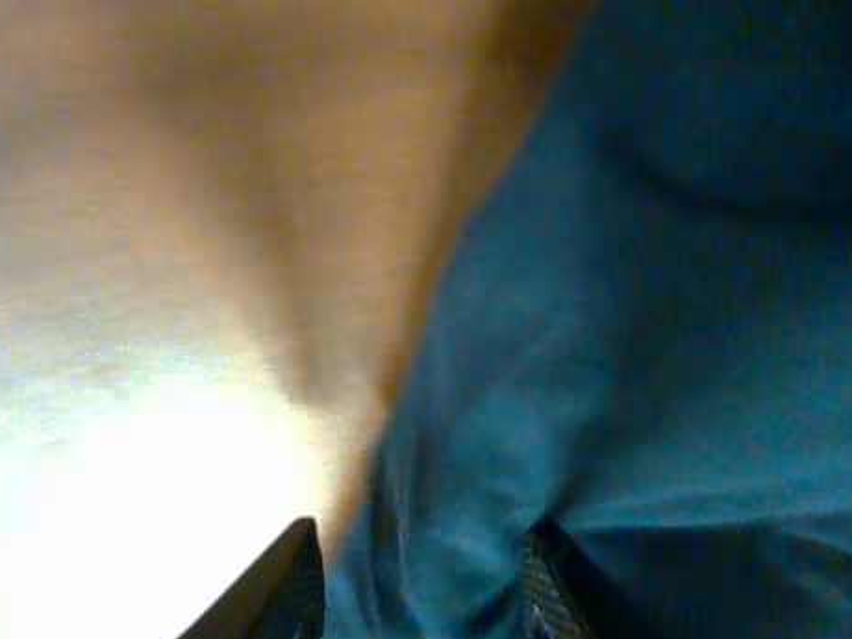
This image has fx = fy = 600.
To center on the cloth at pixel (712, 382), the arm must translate right.
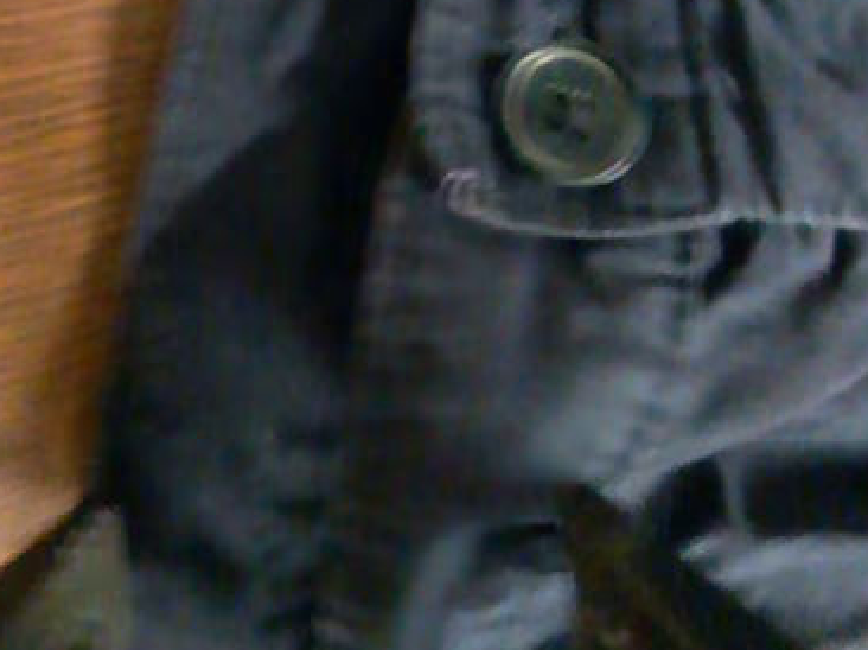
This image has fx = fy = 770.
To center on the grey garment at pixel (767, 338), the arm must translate right.
